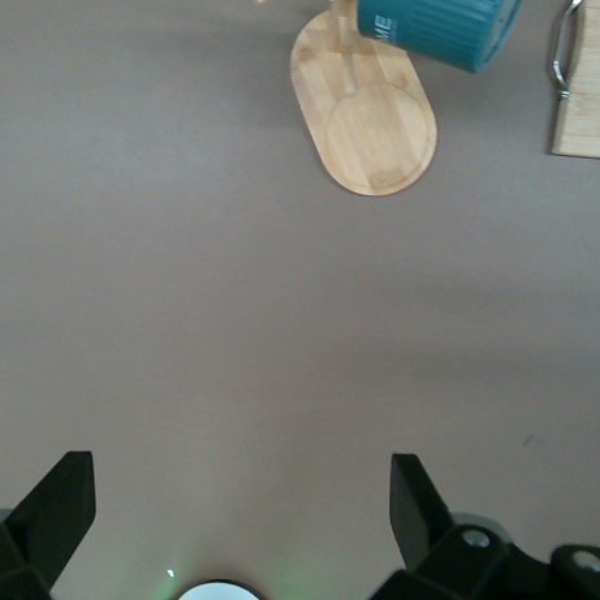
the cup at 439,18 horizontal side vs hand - right
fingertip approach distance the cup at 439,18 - 21 centimetres
